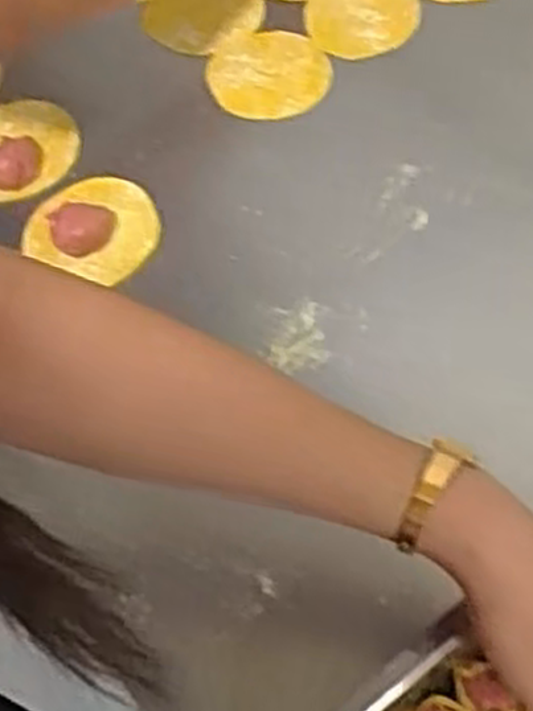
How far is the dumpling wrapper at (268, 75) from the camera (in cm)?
70.9
